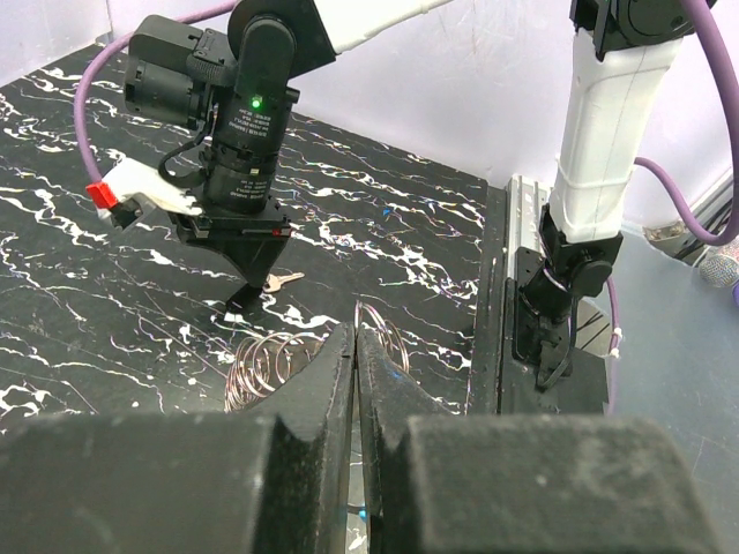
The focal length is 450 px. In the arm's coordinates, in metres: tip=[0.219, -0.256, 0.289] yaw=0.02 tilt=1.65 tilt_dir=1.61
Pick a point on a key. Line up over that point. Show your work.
Key: at (273, 285)
Where the gripper would land: (280, 549)
Offset right in the image ≈ -0.041 m
Offset up in the image ≈ 0.255 m
Image right, in the arm's axes = (cos(yaw), sin(yaw)) = (cos(0.02), sin(0.02)) = (1.000, 0.020)
Image up, in the arm's axes = (-sin(yaw), cos(yaw)) = (-0.020, 1.000)
Move = offset right × image right + offset up × image up = -0.041 × (1.000, 0.020) + 0.255 × (-0.020, 1.000) = (-0.046, 0.254) m
New position = tip + move = (0.219, -0.256) + (-0.046, 0.254) = (0.173, -0.002) m
Length of the move = √((-0.046)² + 0.254²) = 0.258 m
Already lined up (within 0.02 m)? 0.258 ≥ 0.02, so no
